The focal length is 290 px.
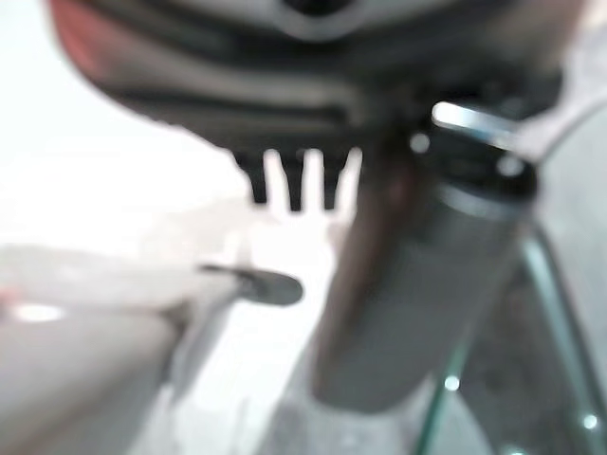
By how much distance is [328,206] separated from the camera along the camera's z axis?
0.152 metres

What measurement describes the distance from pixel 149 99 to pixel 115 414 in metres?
0.094

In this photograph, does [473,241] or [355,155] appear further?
[355,155]

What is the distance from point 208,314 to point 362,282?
12.8 centimetres

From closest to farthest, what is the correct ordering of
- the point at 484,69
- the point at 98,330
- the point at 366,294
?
the point at 484,69
the point at 366,294
the point at 98,330

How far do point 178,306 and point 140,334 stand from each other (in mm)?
45

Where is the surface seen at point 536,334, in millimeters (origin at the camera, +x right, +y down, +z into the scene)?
(90, 39, 118)

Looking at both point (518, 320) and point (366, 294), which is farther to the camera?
point (518, 320)

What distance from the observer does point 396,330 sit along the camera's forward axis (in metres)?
0.062

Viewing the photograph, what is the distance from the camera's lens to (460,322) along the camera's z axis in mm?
52

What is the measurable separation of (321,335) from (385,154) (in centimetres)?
5.7

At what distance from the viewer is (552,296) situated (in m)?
0.118

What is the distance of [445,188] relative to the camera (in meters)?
0.041

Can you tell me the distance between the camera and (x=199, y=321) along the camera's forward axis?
0.160 meters

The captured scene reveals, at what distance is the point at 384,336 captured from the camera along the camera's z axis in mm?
65

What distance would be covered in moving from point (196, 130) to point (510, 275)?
0.144 m

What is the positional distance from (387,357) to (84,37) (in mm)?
80

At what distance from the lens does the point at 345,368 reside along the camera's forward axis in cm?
7.6

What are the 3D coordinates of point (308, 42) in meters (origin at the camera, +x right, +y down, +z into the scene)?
(-0.001, -0.027, 0.039)

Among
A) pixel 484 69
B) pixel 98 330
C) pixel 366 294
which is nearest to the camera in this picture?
pixel 484 69

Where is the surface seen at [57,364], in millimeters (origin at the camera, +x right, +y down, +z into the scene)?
(-72, 35, 80)

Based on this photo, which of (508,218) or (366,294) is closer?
(508,218)

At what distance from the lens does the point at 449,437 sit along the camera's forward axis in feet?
0.530
